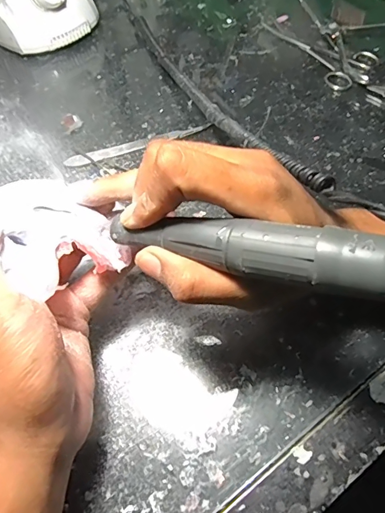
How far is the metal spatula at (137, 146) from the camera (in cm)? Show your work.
Opposite edges: (63, 164), (208, 128)
True span: about 13.4 cm
Apparent span = sqrt((208 - 63)^2 + (164 - 128)^2) = 149 px
Focal length: about 420 px
Depth = focal length * true span / apparent span = 420 * 13.4 / 149 = 37.8 cm
